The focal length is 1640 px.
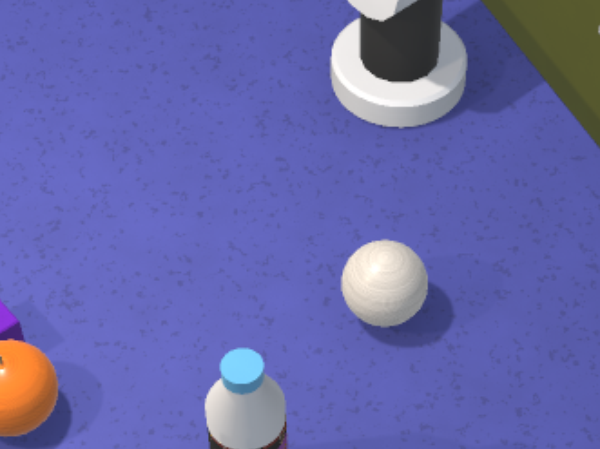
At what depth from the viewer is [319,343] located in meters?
1.349

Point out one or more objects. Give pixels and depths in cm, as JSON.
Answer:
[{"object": "ball", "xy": [385, 283], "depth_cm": 130.7}]

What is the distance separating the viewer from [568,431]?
1291 millimetres

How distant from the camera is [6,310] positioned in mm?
1315

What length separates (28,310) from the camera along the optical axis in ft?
4.513

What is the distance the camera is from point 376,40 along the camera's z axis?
4.766 ft

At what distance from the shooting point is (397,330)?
135.6 centimetres

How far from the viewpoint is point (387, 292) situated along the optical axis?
130.7 cm

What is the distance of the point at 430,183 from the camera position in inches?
57.24
